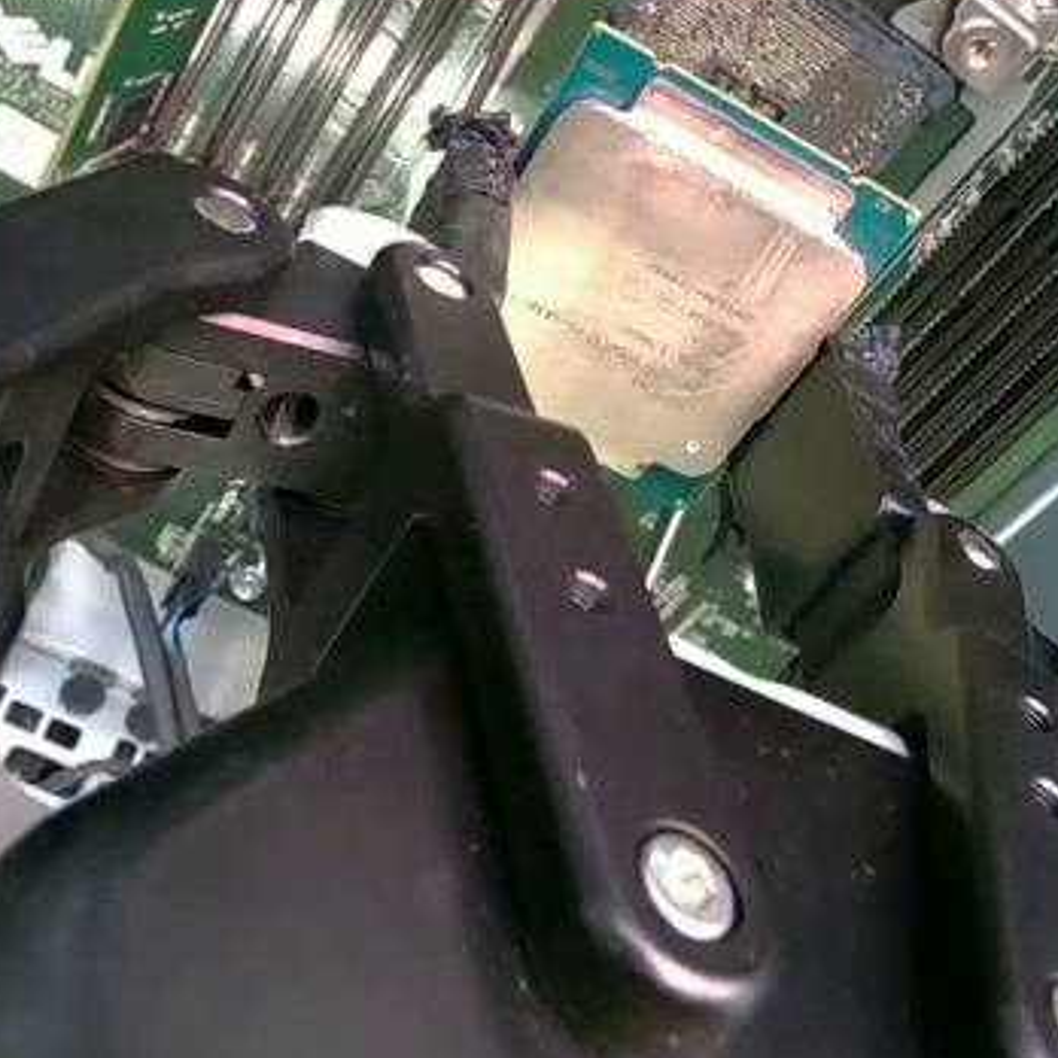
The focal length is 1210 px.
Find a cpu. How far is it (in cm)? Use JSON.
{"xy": [688, 287], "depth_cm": 14.4}
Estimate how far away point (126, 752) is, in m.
0.288
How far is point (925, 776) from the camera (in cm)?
8.9
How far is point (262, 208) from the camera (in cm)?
10.9
